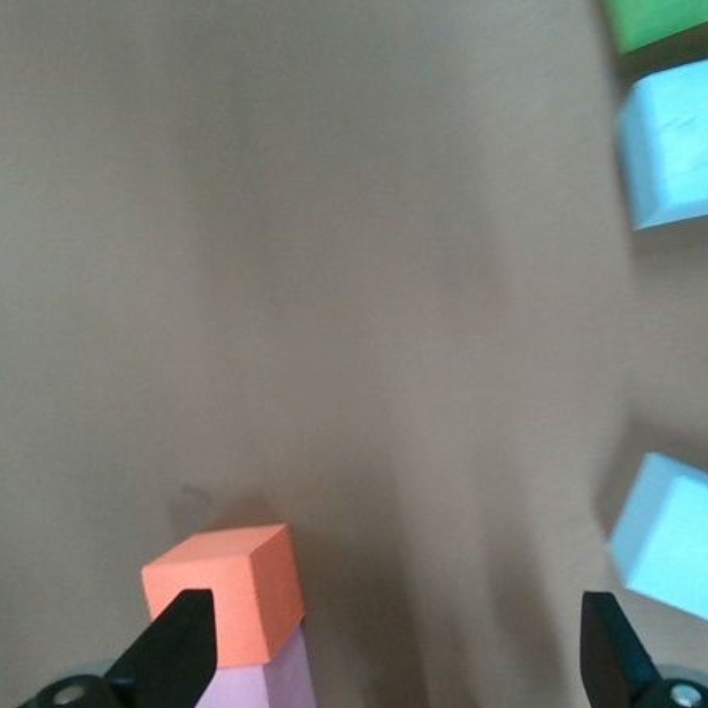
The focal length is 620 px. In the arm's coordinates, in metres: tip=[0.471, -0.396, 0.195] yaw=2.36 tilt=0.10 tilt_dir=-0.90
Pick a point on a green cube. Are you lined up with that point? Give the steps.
Green cube: pixel (647, 24)
Where the gripper would land: (454, 470)
Error right in the picture ≈ 0.103 m
Error up in the picture ≈ 0.232 m
Picture right, in the arm's axes = (cos(yaw), sin(yaw)) = (cos(2.36), sin(2.36)) = (-0.710, 0.704)
Picture up, in the arm's axes = (-sin(yaw), cos(yaw)) = (-0.704, -0.710)
Move = error right * picture right + error up * picture up = 0.103 * (-0.710, 0.704) + 0.232 * (-0.704, -0.710) = (-0.236, -0.092) m
Target = tip + move = (0.471, -0.396) + (-0.236, -0.092) = (0.235, -0.488) m
Length of the move = sqrt((-0.236)^2 + (-0.092)^2) = 0.253 m
Lined up (within 0.02 m)? 0.253 >= 0.02, so no
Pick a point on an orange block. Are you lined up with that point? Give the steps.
Orange block: pixel (244, 562)
Where the gripper would land: (454, 470)
Error right in the picture ≈ -0.107 m
Error up in the picture ≈ -0.037 m
Picture right, in the arm's axes = (cos(yaw), sin(yaw)) = (cos(2.36), sin(2.36)) = (-0.710, 0.704)
Picture up, in the arm's axes = (-sin(yaw), cos(yaw)) = (-0.704, -0.710)
Move = error right * picture right + error up * picture up = -0.107 * (-0.710, 0.704) + (-0.037) * (-0.704, -0.710) = (0.102, -0.049) m
Target = tip + move = (0.471, -0.396) + (0.102, -0.049) = (0.573, -0.445) m
Length of the move = sqrt(0.102^2 + (-0.049)^2) = 0.113 m
Lined up (within 0.02 m)? 0.113 >= 0.02, so no
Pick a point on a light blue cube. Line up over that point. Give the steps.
Light blue cube: pixel (697, 545)
Where the gripper would land: (454, 470)
Error right in the picture ≈ 0.121 m
Error up in the picture ≈ -0.024 m
Picture right, in the arm's axes = (cos(yaw), sin(yaw)) = (cos(2.36), sin(2.36)) = (-0.710, 0.704)
Picture up, in the arm's axes = (-sin(yaw), cos(yaw)) = (-0.704, -0.710)
Move = error right * picture right + error up * picture up = 0.121 * (-0.710, 0.704) + (-0.024) * (-0.704, -0.710) = (-0.069, 0.102) m
Target = tip + move = (0.471, -0.396) + (-0.069, 0.102) = (0.402, -0.294) m
Length of the move = sqrt((-0.069)^2 + 0.102^2) = 0.123 m
Lined up before the move (within 0.02 m)? 0.123 >= 0.02, so no
